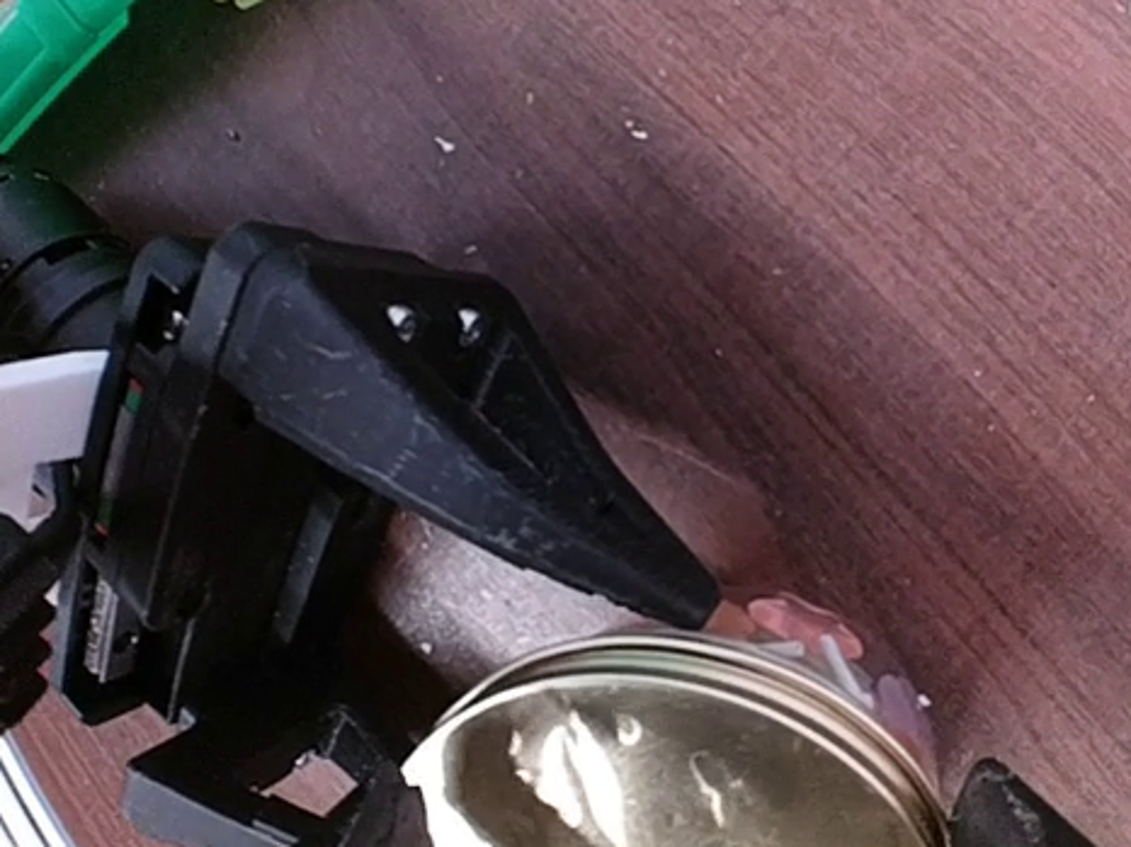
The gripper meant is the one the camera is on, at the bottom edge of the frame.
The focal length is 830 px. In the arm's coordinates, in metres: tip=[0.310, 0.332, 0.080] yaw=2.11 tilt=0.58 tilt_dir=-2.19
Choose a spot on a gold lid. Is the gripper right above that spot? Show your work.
Gold lid: at (641, 797)
Where the gripper would land: (688, 809)
Gap right in the image ≈ -0.006 m
Gap up in the image ≈ 0.001 m
Image right, in the arm's axes = (cos(yaw), sin(yaw)) = (cos(2.11), sin(2.11)) = (-0.513, 0.858)
Image up, in the arm's axes = (-sin(yaw), cos(yaw)) = (-0.858, -0.513)
Move = gap right · image right + gap up · image up = -0.006 · (-0.513, 0.858) + 0.001 · (-0.858, -0.513) = (0.002, -0.006) m
Goal = tip + move = (0.310, 0.332) + (0.002, -0.006) = (0.312, 0.326) m
Distance to move = √(0.002² + (-0.006)²) = 0.006 m
Lined up (within 0.02 m)? 0.006 < 0.02, so yes
